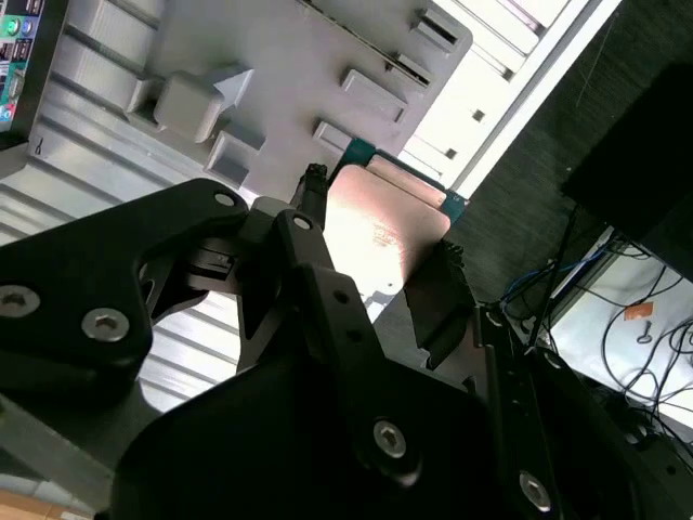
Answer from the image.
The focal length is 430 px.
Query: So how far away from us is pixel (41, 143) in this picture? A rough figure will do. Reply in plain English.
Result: It's 37cm away.
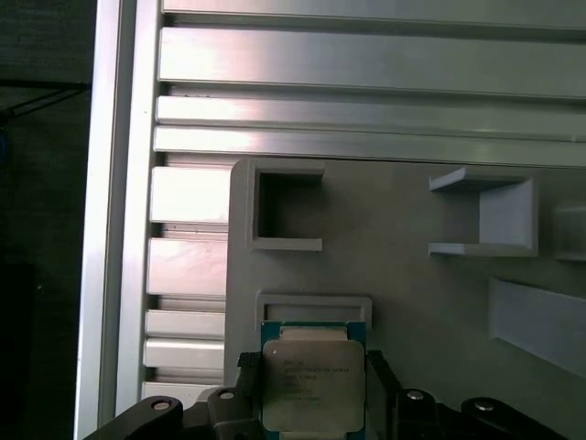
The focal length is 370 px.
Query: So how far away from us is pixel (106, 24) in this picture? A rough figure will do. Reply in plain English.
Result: It's 20cm away.
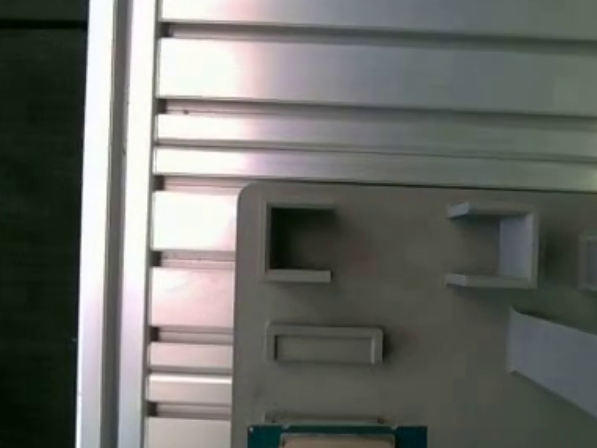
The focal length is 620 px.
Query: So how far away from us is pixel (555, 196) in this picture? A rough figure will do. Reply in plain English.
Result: It's 32cm away.
